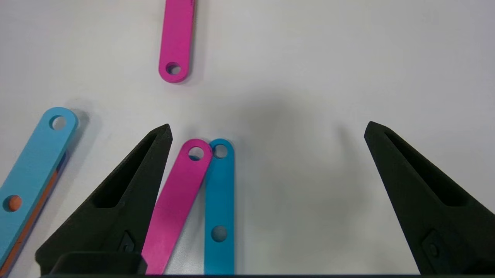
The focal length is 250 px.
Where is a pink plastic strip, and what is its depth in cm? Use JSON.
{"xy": [179, 41], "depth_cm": 17.5}
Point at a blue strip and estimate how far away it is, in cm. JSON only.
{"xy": [221, 177], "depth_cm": 16.1}
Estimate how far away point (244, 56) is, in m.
0.19
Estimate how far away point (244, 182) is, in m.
0.17
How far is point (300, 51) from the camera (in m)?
0.20
